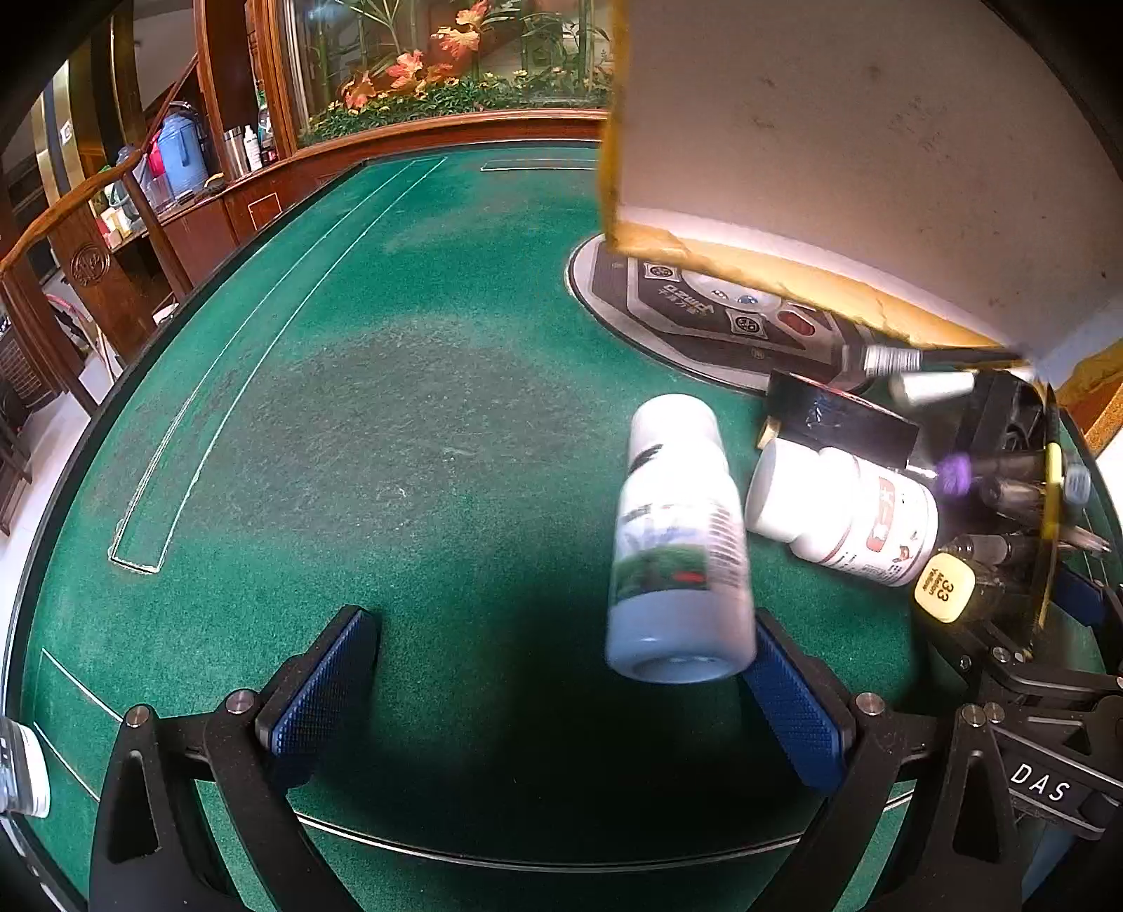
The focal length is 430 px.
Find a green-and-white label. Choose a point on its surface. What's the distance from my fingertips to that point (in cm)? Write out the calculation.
Where the fingertips would meet: pixel (553, 596), depth ≈ 13.1 cm
Green-and-white label: pixel (678, 548), depth ≈ 9.1 cm
Ahead = object depth - fingertip depth = 9.1 - 13.1 = -4.0 cm
Right of the fingertips ≈ 2.7 cm
Down from the fingertips ≈ -2.1 cm
Straight-line distance = sqrt(ahead^2 + right^2 + down^2) = sqrt((-4.0)^2 + 2.7^2 + (-2.1)^2) = 5.3 cm
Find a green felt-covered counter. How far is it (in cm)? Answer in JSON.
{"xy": [366, 436], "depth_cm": 15.1}
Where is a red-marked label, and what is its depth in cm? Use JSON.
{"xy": [882, 518], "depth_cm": 9.6}
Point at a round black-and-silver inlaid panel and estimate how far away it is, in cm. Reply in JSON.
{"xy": [702, 309], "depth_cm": 20.0}
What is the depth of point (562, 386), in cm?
16.5
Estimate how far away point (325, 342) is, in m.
0.188
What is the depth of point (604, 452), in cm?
14.6
